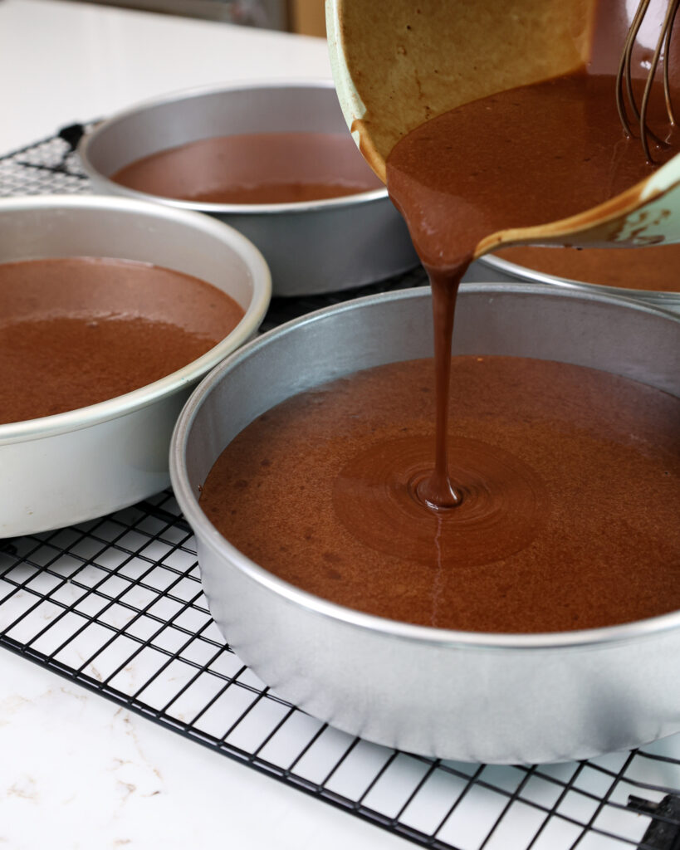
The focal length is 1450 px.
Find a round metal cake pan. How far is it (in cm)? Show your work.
Position in the image: (273, 227)
Endpoints: (128, 110), (413, 266)
Size in the image = √((413 - 128)² + (266 - 110)²) = 325 px
Real size ≈ 19.8 cm
Distance from the camera = focal length × real size / size in the image = 1450 × 19.8 / 325 = 88.3 cm
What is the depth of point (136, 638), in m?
0.668
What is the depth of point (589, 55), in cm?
71.2
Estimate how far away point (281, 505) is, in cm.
69.7
